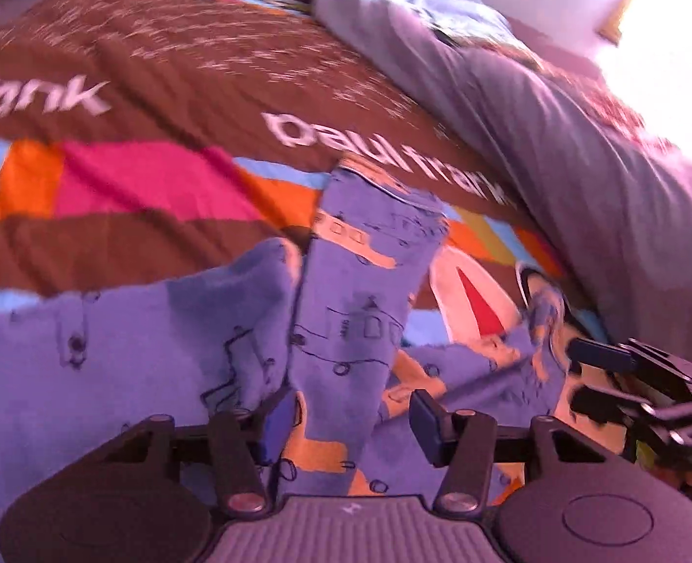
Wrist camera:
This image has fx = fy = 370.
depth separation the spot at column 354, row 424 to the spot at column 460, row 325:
112 mm.
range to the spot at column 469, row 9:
980 mm.
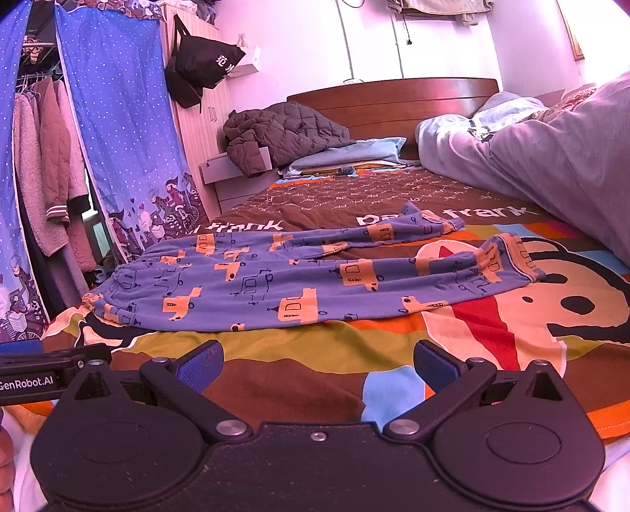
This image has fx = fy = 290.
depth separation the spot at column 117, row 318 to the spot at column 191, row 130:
1101 mm.
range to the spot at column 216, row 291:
387 mm.
